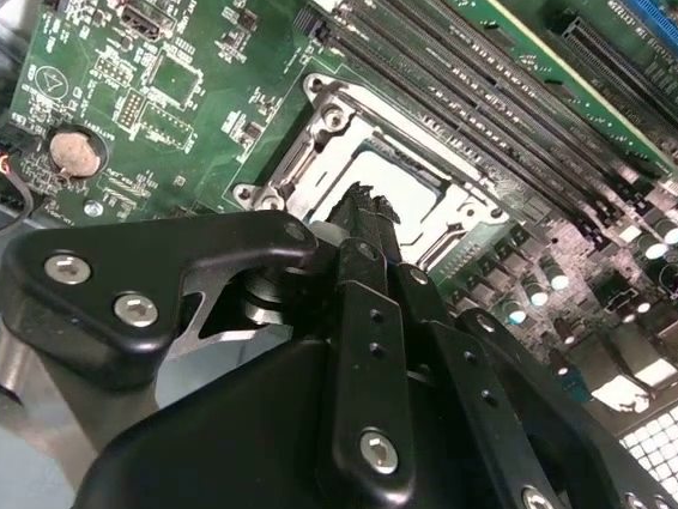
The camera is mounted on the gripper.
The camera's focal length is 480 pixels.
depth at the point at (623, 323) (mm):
238
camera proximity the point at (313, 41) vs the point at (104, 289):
point at (104, 289)
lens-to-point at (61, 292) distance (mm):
65
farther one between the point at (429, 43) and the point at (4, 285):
point at (429, 43)
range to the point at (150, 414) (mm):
63
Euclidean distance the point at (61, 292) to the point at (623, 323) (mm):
252
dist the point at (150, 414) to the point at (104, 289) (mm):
20
